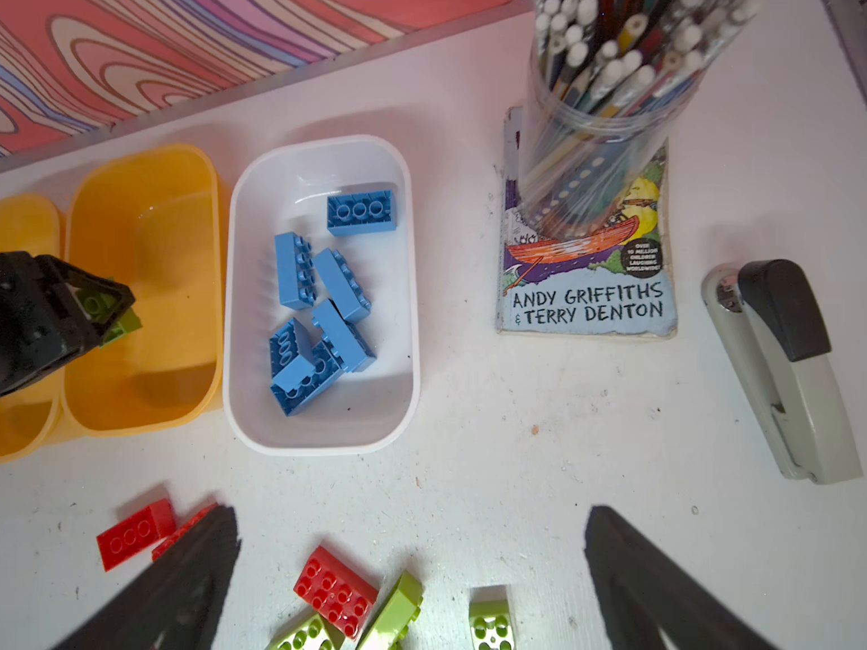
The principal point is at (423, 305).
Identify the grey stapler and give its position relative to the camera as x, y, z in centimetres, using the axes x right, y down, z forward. 26.2, 4.0, 26.3
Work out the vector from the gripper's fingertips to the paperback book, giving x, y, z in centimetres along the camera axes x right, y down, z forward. 15.0, -6.6, 21.3
